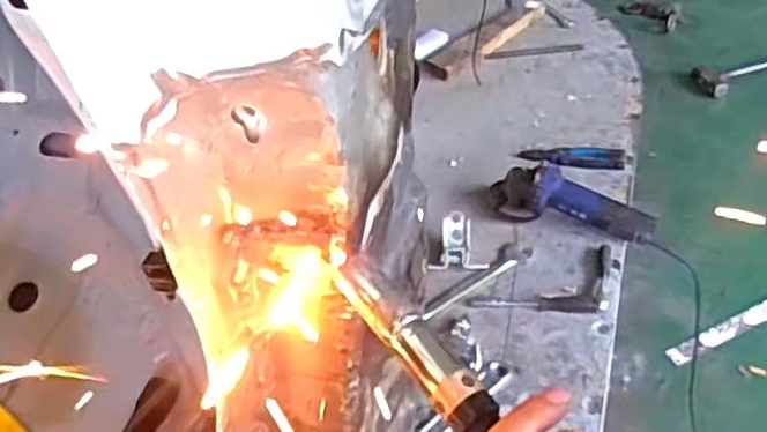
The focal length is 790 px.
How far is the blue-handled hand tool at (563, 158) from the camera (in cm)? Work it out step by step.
Edge pixels: (515, 156), (625, 160)
Actual size across the view ≈ 21.6 cm
Size in the image = √((625 − 515)² + (160 − 156)²) = 110 px
Depth = focal length × actual size / size in the image = 790 × 21.6 / 110 = 155.1 cm
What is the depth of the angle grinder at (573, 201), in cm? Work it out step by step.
Edge pixels: (490, 188), (655, 219)
Actual size across the view ≈ 29.5 cm
Size in the image = √((655 − 490)² + (219 − 188)²) = 168 px
Depth = focal length × actual size / size in the image = 790 × 29.5 / 168 = 138.7 cm
